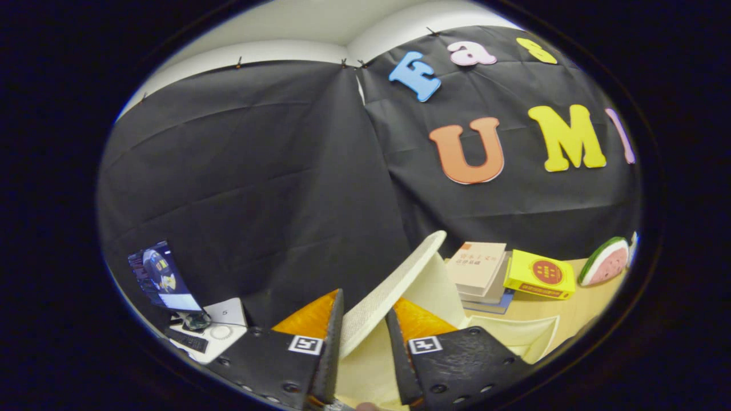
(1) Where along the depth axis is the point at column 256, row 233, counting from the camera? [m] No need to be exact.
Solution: I'd estimate 0.66 m.
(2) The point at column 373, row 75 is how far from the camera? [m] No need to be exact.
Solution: Depth: 0.88 m.
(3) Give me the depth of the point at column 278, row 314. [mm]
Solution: 666 mm.
